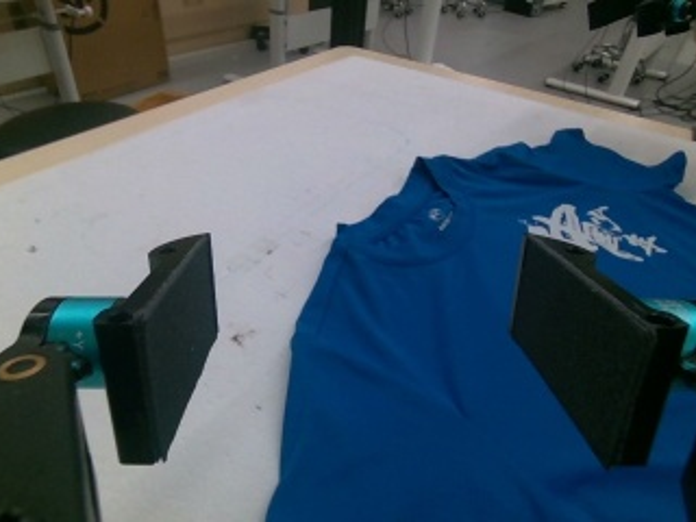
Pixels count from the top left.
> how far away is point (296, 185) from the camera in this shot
0.373 m from the camera.
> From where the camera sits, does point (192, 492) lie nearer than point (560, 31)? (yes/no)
Yes.
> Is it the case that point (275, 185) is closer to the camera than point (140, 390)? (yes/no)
No.
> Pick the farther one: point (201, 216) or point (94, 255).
It's point (201, 216).
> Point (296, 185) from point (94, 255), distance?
It comes to 0.157 m.
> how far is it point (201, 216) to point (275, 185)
Estimated: 0.067 m.
